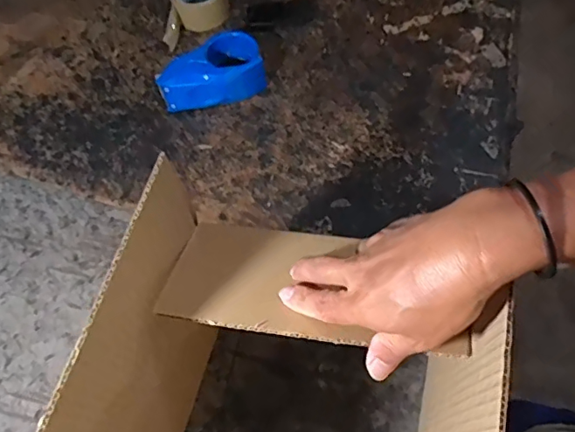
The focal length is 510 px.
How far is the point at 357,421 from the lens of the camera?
1.818ft

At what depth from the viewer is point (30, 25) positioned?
0.846 metres

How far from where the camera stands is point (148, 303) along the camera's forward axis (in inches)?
14.77

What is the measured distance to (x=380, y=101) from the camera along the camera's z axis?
73.9 cm

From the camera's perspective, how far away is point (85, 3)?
86.8cm

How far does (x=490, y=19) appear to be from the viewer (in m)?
0.785

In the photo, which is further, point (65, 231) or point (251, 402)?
point (65, 231)

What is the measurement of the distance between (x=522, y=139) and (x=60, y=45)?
137.3cm

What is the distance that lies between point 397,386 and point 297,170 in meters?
0.305

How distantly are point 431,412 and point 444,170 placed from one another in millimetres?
310

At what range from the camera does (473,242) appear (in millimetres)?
272

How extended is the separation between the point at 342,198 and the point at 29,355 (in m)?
0.430

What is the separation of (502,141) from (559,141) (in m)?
1.104

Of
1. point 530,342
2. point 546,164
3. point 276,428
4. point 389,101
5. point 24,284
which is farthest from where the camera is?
point 546,164

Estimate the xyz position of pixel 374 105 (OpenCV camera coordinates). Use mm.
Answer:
(126, -160, 738)

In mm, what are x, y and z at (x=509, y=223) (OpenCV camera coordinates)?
(116, 4, 267)

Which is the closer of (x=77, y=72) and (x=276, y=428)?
(x=276, y=428)

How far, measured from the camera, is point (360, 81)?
761 mm

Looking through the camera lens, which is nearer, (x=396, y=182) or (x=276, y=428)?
(x=276, y=428)

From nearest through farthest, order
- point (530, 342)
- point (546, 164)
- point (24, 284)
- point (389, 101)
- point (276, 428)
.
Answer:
point (276, 428) < point (24, 284) < point (389, 101) < point (530, 342) < point (546, 164)

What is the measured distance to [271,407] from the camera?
0.562 m

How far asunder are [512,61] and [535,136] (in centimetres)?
99.4

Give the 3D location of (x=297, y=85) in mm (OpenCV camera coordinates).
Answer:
(15, -197, 769)
